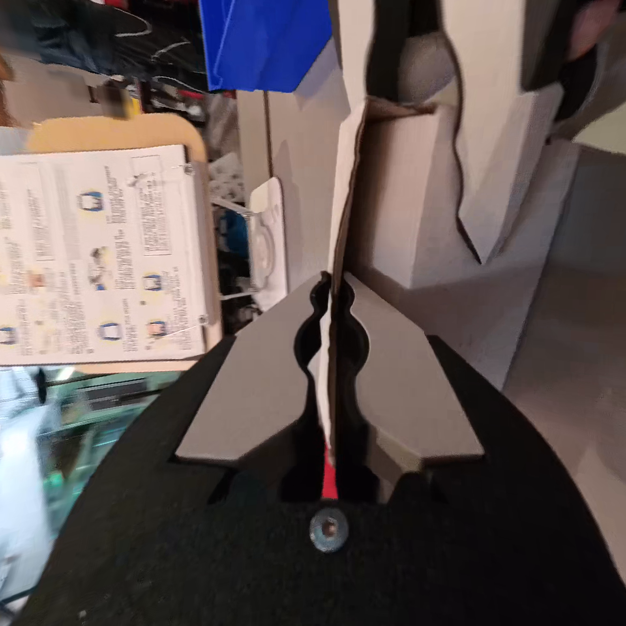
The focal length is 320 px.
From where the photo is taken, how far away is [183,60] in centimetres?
220.6

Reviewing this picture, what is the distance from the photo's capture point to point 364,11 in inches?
4.47

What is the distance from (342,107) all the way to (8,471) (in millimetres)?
6003

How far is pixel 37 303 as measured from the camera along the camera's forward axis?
47.2 cm

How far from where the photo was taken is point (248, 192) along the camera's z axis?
65.0 centimetres

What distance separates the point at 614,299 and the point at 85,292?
55.7cm

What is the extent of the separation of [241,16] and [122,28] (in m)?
2.577

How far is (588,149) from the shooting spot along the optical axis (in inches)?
5.50

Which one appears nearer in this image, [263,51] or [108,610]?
[108,610]

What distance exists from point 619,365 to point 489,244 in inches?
3.74

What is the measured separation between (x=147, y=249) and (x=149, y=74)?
102.61 inches

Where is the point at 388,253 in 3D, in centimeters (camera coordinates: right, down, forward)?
(3.1, -2.4, 12.4)

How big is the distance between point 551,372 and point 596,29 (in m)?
0.153

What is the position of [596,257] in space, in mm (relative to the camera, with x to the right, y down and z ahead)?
(137, -27, 143)

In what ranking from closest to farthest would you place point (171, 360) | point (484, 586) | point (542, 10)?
point (484, 586) < point (542, 10) < point (171, 360)

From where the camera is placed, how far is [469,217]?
112mm

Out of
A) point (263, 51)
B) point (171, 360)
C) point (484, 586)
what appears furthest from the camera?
point (171, 360)

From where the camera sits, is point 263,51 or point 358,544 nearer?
point 358,544

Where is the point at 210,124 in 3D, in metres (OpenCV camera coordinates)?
(-1.167, -2.216, 3.786)

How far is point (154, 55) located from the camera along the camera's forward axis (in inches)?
84.45

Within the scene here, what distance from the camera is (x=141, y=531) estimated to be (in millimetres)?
56

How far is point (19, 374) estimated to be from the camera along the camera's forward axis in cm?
478.8

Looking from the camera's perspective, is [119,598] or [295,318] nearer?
[119,598]
